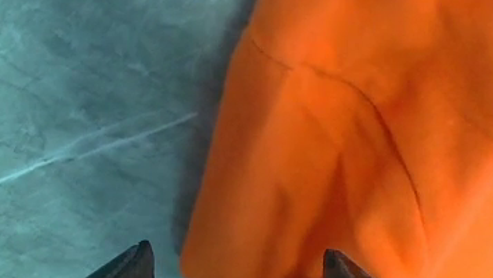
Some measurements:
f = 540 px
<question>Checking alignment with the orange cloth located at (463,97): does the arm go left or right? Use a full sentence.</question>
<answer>In the photo, the orange cloth is found to the right of the gripper.</answer>
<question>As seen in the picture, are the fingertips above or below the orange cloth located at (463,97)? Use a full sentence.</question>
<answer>In the picture, the fingertips are below the orange cloth located at (463,97).</answer>
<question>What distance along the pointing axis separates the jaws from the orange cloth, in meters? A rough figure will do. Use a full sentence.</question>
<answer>Measured along the approach axis, the fingertips are short of the orange cloth by 0.03m.</answer>
